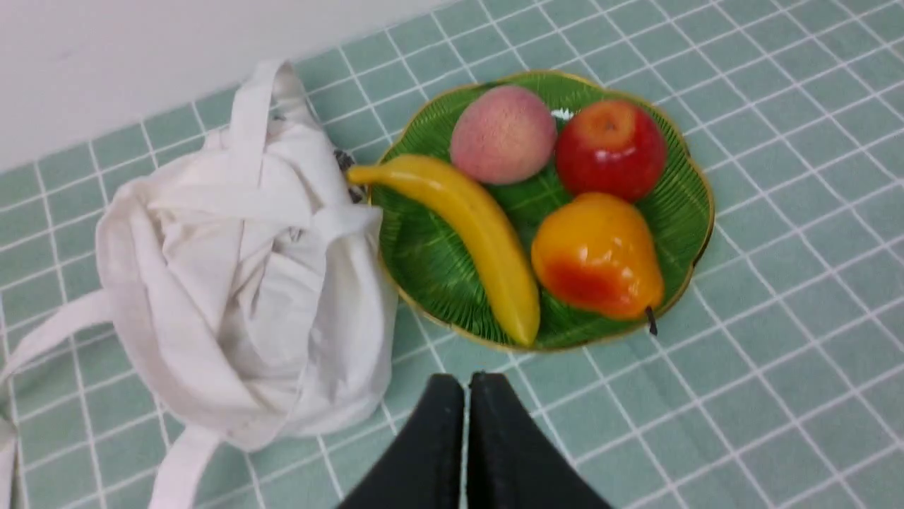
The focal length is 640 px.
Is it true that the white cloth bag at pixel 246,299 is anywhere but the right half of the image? yes
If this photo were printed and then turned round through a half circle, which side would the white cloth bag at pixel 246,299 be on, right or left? right
